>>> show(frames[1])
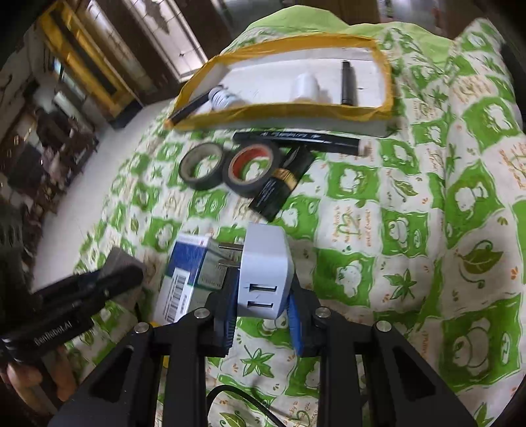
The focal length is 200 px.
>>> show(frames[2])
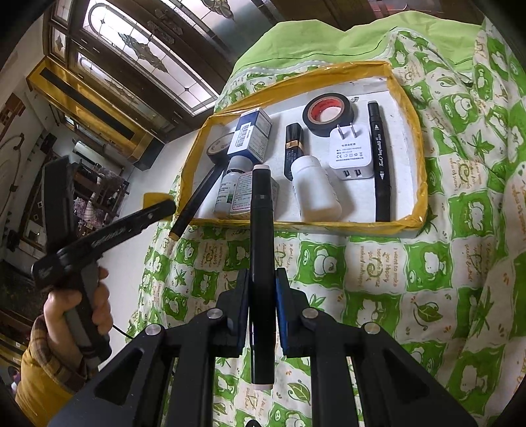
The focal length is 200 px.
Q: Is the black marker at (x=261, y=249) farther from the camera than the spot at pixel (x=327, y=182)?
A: Nope
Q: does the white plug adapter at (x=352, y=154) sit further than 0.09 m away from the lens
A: Yep
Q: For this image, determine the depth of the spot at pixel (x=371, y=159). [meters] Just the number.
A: 0.145
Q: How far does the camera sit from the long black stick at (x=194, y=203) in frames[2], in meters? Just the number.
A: 0.245
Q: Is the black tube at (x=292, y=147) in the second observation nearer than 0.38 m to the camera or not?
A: Yep
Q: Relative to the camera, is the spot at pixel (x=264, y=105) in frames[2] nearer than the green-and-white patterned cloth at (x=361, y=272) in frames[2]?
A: Nope
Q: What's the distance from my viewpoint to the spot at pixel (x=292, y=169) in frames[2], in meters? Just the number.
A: 0.183
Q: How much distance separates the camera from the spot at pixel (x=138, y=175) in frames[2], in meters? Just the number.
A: 2.650
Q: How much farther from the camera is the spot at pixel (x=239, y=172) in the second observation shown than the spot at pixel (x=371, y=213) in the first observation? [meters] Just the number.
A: 0.095
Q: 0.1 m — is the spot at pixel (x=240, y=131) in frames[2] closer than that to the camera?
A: Nope
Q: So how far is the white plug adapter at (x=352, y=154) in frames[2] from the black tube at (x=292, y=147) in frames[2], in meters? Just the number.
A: 0.072
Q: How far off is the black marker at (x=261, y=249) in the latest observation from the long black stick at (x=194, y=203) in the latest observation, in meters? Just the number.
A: 0.160
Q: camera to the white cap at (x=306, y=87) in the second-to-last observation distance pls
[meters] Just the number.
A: 0.179
